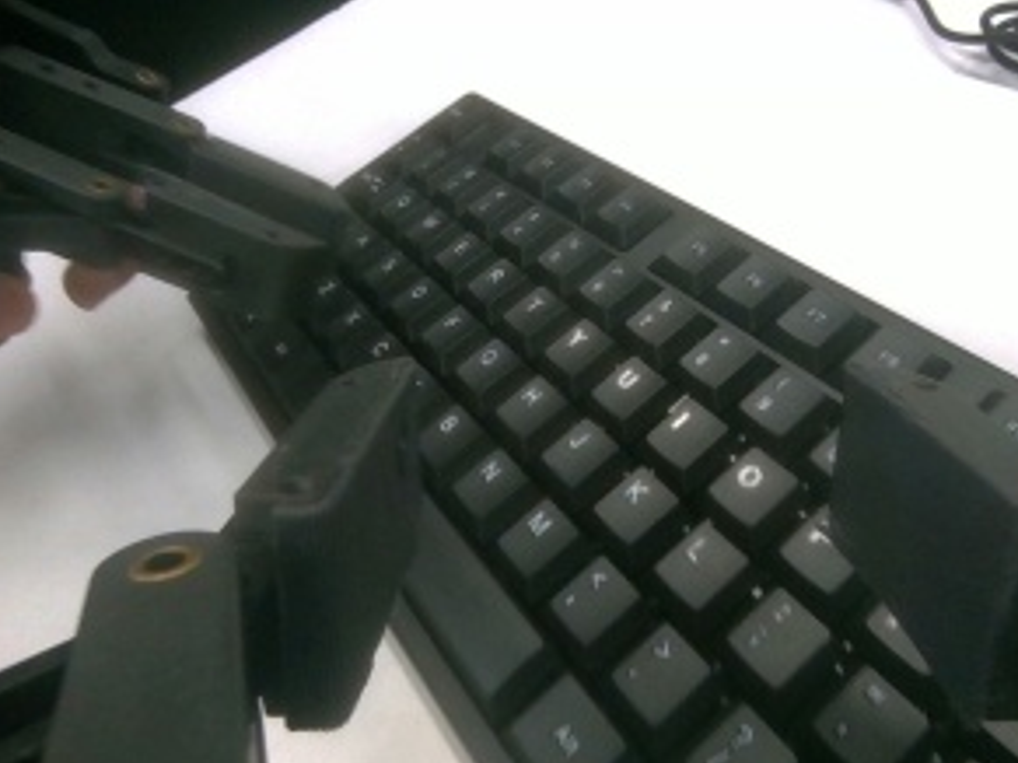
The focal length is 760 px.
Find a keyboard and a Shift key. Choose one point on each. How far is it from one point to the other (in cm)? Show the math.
Keyboard: pixel (648, 631), depth ≈ 14.1 cm
Shift key: pixel (502, 659), depth ≈ 14.4 cm
Gap in the image plane ≈ 2.8 cm
Depth gap = 14.4 - 14.1 = 0.3 cm
Distance = √(gap in the image plane² + depth gap²) = √(2.8² + 0.3²) = 2.8 cm
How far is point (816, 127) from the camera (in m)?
0.251
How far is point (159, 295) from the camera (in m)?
0.288
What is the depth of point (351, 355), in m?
0.211
